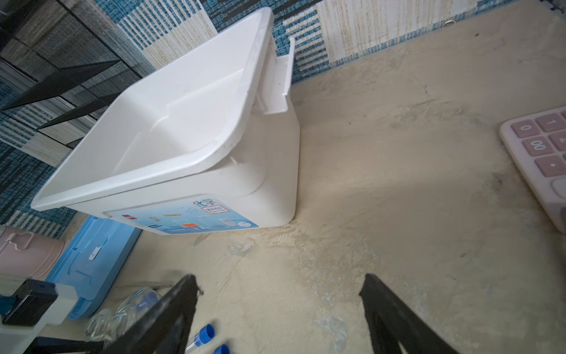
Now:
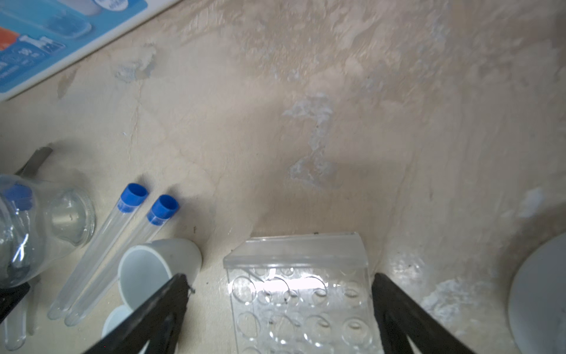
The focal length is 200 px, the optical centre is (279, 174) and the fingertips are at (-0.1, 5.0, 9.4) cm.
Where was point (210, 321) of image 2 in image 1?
out of view
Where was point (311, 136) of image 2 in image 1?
[330, 347]
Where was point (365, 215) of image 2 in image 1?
out of view
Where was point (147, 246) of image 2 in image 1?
out of view
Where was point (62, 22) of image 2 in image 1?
[218, 225]
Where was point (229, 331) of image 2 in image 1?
out of view
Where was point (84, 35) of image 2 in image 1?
[224, 229]
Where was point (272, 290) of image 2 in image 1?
out of view
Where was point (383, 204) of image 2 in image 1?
out of view
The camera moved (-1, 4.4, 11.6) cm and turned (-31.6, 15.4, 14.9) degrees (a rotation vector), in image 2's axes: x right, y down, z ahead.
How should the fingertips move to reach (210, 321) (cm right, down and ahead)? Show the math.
In image 1: out of view, so can't triangulate
Depth by eye ≈ 15.4 cm
Right of the camera ≈ -5.4 cm
Down from the camera ≈ 10.7 cm
Offset = (right, down, depth) − fingertips = (-5.4, 10.7, 15.4) − (-0.1, 5.0, 9.4) = (-5.3, 5.7, 6.0) cm
Would the fingertips close on that exact spot? no
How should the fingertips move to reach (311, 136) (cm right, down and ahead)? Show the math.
In image 1: (330, 347)
Lens distortion: small, but non-square pixels can throw off triangulation
Depth by eye ≈ 13.0 cm
Right of the camera ≈ 2.0 cm
Down from the camera ≈ -2.3 cm
Offset = (right, down, depth) − fingertips = (2.0, -2.3, 13.0) − (-0.1, 5.0, 9.4) = (2.1, -7.3, 3.6) cm
Would the fingertips close on that exact spot? no
